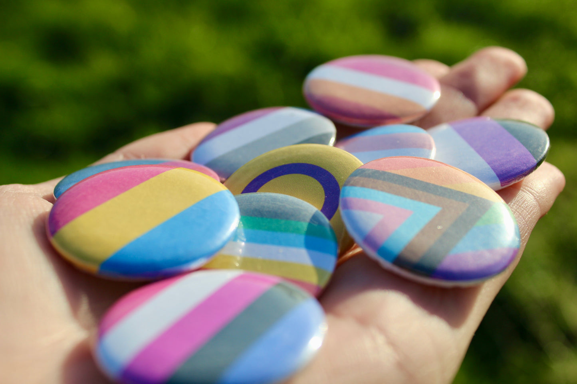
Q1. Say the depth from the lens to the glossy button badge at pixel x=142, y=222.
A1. 0.122 m.

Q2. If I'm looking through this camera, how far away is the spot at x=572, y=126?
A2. 0.211 m.

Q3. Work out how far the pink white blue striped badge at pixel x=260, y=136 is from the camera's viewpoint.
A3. 0.167 m.

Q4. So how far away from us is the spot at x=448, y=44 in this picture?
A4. 0.234 m.

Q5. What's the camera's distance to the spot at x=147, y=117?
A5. 0.212 m.

